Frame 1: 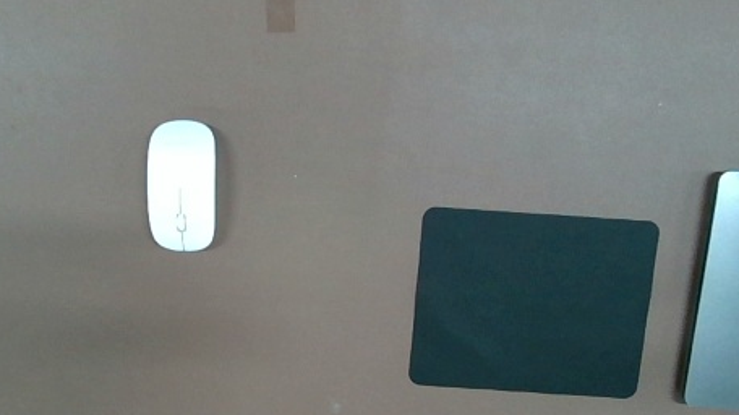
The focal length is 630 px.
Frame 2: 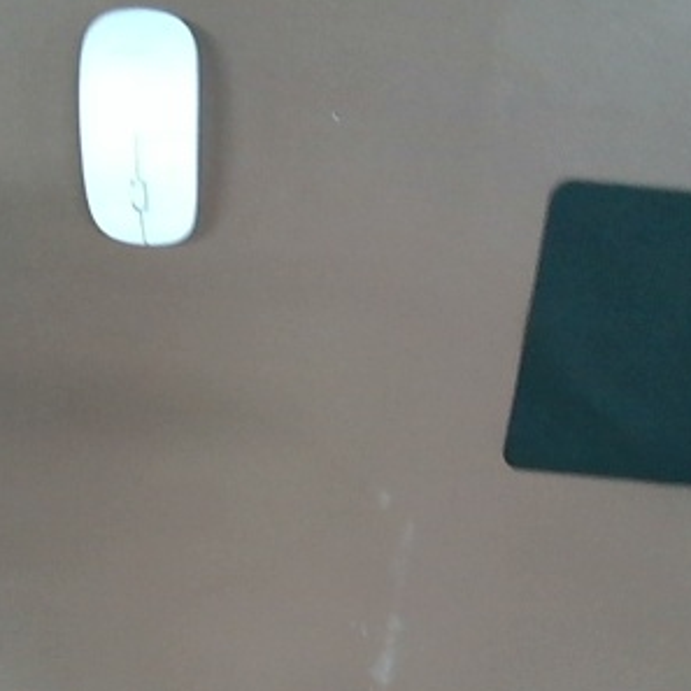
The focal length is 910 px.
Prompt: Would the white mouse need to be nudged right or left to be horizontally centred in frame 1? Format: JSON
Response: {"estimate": "right"}

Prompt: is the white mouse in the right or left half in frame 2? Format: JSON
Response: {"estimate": "left"}

